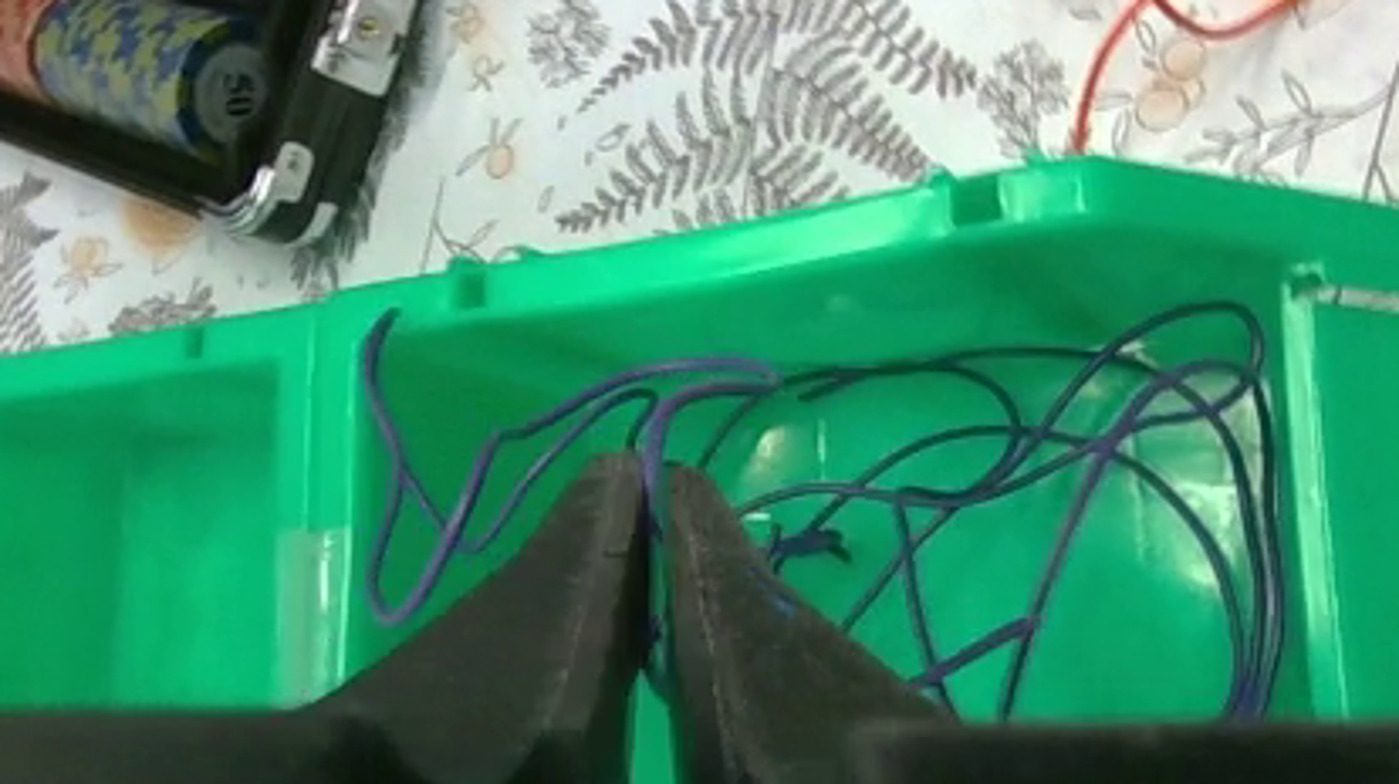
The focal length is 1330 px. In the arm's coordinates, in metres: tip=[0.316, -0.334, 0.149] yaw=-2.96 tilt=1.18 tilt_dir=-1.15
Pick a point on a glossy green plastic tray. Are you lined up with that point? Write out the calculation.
Glossy green plastic tray: pixel (184, 488)
Spot straight below the gripper: (985, 557)
Offset right in the image ≈ -0.226 m
Offset up in the image ≈ 0.026 m
Image right, in the arm's axes = (cos(yaw), sin(yaw)) = (cos(-2.96), sin(-2.96)) = (-0.984, -0.181)
Image up, in the arm's axes = (-sin(yaw), cos(yaw)) = (0.181, -0.984)
Move = offset right × image right + offset up × image up = -0.226 × (-0.984, -0.181) + 0.026 × (0.181, -0.984) = (0.227, 0.015) m
Goal = tip + move = (0.316, -0.334) + (0.227, 0.015) = (0.543, -0.319) m
Distance to move = √(0.227² + 0.015²) = 0.227 m
Lined up (within 0.02 m)? 0.227 ≥ 0.02, so no
